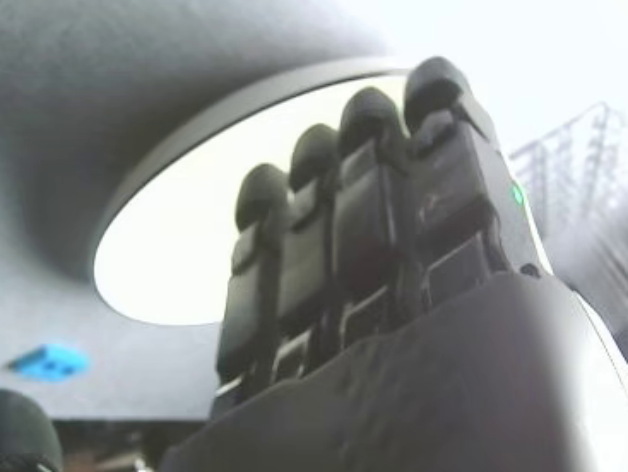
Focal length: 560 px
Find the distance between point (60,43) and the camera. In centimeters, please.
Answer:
16.2 centimeters
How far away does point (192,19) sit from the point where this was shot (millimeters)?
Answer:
176 millimeters
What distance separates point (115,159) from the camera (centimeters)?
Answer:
21.2 centimeters
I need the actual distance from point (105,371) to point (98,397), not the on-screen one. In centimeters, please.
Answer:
5.8 centimeters
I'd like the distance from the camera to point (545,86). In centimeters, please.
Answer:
31.4 centimeters
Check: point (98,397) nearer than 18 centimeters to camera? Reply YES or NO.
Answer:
NO
